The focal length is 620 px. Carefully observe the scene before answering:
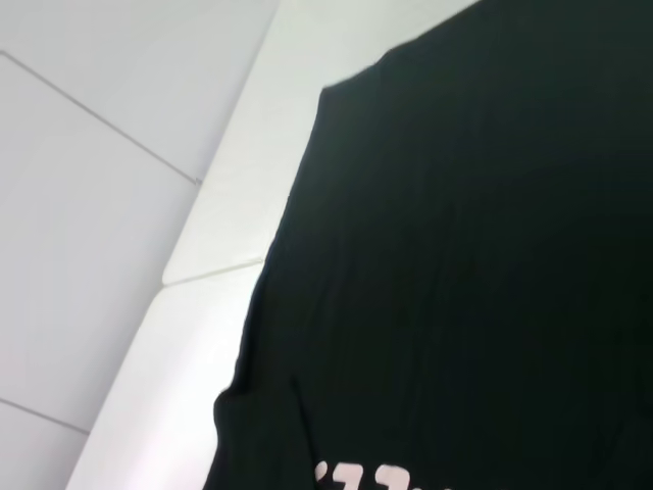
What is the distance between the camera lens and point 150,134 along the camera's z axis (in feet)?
3.106

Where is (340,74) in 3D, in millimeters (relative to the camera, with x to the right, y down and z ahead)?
(10, -220, 788)

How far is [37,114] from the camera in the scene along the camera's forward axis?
2.766 feet

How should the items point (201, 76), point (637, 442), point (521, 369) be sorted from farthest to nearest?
point (201, 76), point (521, 369), point (637, 442)

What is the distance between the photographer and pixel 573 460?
322mm

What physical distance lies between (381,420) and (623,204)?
21.2cm

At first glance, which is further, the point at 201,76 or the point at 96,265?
the point at 201,76

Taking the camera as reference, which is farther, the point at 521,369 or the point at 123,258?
the point at 123,258

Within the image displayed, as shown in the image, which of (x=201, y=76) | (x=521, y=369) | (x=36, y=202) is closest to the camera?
(x=521, y=369)

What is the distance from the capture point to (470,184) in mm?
490

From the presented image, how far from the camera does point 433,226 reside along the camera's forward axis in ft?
1.632

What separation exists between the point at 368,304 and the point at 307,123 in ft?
1.160

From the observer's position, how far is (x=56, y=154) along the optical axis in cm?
85.6

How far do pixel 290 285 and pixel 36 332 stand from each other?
41.9 centimetres

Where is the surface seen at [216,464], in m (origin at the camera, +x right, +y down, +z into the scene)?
(-0.102, 0.191, 0.546)

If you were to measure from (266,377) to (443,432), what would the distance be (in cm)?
21.2

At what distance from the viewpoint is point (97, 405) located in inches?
34.36

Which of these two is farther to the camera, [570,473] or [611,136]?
[611,136]

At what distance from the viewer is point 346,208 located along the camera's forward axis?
609 mm

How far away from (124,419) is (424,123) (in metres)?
0.492

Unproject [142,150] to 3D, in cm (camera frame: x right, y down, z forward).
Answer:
(-28.7, -14.5, 93.7)

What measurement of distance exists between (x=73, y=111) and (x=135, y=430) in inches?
17.83

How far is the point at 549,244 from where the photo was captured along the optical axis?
1.321 feet
